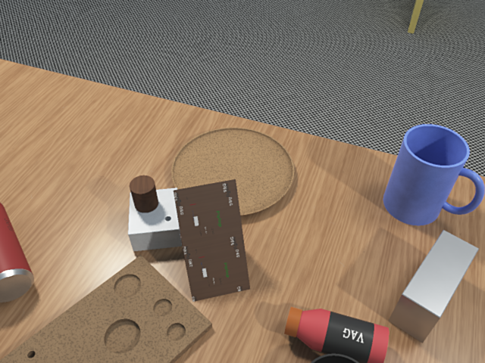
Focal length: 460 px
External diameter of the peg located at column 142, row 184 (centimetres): 3.1 centimetres
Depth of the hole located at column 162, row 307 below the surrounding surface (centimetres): 0.4 centimetres
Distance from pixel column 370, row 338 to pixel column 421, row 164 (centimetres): 21.3 centimetres
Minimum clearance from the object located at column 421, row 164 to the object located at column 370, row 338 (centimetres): 17.3 centimetres
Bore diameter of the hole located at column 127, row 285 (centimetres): 3.2 centimetres
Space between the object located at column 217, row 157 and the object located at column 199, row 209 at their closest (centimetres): 3.2 centimetres
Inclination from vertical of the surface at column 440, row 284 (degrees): 90°
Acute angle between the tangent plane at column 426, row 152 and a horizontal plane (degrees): 90°
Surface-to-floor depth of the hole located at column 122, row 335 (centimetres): 0.6 centimetres
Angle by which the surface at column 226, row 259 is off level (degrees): 59°
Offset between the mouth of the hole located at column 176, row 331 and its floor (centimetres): 0.5 centimetres
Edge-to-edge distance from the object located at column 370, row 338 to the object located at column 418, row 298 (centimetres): 2.3 centimetres
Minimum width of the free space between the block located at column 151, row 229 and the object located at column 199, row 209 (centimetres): 0.9 centimetres
